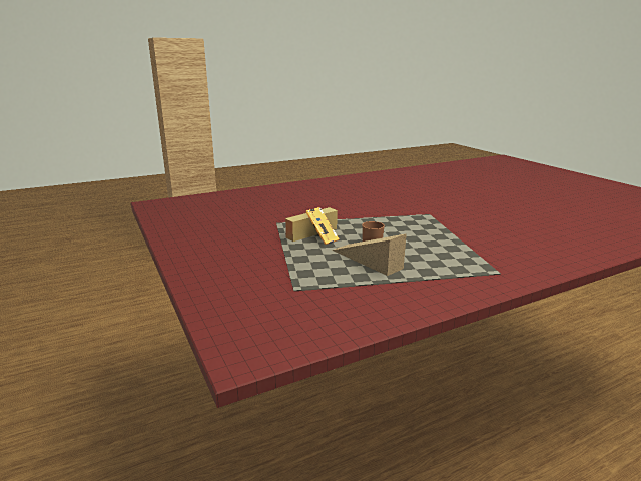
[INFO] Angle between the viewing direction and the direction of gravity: 68°
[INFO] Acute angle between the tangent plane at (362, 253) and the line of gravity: 0°
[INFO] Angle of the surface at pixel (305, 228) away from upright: 0°
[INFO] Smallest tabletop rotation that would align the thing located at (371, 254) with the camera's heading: 41°
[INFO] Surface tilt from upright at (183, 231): 90°
